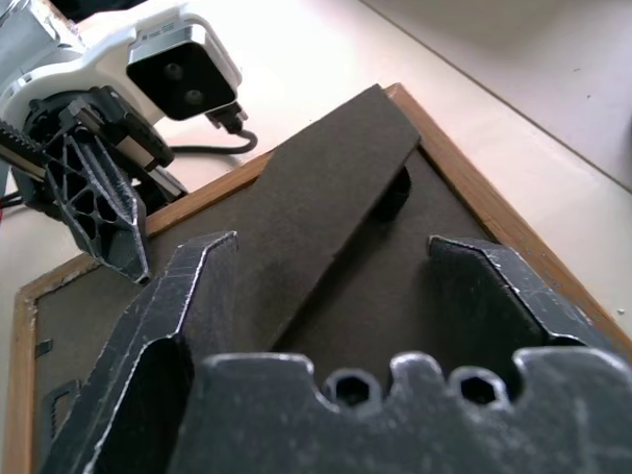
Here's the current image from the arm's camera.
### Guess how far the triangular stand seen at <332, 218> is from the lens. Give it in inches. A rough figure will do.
~5 in

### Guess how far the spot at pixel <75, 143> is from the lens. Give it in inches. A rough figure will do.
~6 in

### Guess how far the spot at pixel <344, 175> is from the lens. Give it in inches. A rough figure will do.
~5 in

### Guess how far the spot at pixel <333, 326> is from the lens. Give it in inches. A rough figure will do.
~5 in

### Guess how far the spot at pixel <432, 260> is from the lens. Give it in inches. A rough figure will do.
~4 in

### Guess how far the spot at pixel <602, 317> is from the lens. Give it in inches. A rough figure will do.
~4 in

